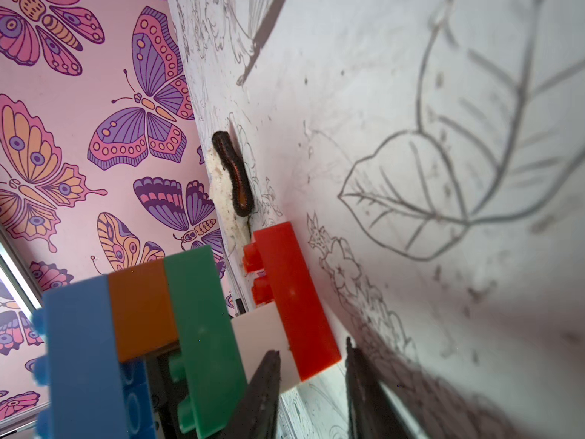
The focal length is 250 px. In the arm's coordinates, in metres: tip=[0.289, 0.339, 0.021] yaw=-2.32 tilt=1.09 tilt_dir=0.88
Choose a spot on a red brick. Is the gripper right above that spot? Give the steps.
Red brick: at (294, 296)
Spot straight below the gripper: (346, 348)
Offset right in the image ~ -0.026 m
Offset up in the image ~ 0.009 m
Image right, in the arm's axes = (cos(yaw), sin(yaw)) = (cos(-2.32), sin(-2.32)) = (-0.681, -0.732)
Image up, in the arm's axes = (-sin(yaw), cos(yaw)) = (0.732, -0.681)
Move = offset right * image right + offset up * image up = -0.026 * (-0.681, -0.732) + 0.009 * (0.732, -0.681) = (0.024, 0.013) m
Target = tip + move = (0.289, 0.339) + (0.024, 0.013) = (0.313, 0.352) m
Length of the move = sqrt(0.024**2 + 0.013**2) = 0.027 m
Lined up (within 0.02 m)? 0.027 >= 0.02, so no
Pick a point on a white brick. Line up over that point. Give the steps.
White brick: at (258, 340)
Spot straight below the gripper: (346, 348)
Offset right in the image ~ -0.018 m
Offset up in the image ~ 0.001 m
Image right, in the arm's axes = (cos(yaw), sin(yaw)) = (cos(-2.32), sin(-2.32)) = (-0.681, -0.732)
Image up, in the arm's axes = (-sin(yaw), cos(yaw)) = (0.732, -0.681)
Move = offset right * image right + offset up * image up = -0.018 * (-0.681, -0.732) + 0.001 * (0.732, -0.681) = (0.013, 0.012) m
Target = tip + move = (0.289, 0.339) + (0.013, 0.012) = (0.302, 0.351) m
Length of the move = sqrt(0.013**2 + 0.012**2) = 0.018 m
Lined up before the move (within 0.02 m)? 0.018 < 0.02, so yes
